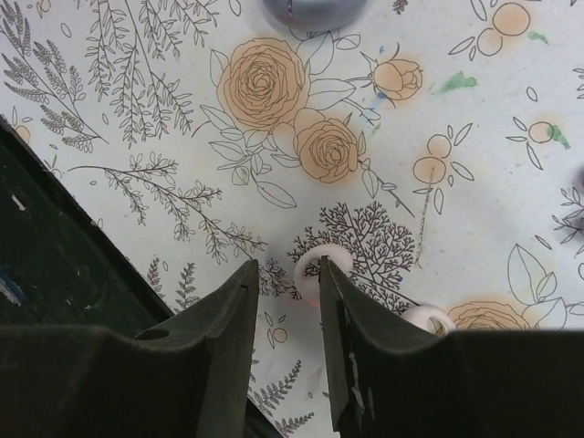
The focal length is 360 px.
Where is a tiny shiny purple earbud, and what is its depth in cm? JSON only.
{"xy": [313, 15], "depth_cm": 12.9}
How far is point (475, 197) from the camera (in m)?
0.14
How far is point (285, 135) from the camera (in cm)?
15.8
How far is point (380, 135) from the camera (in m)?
0.15
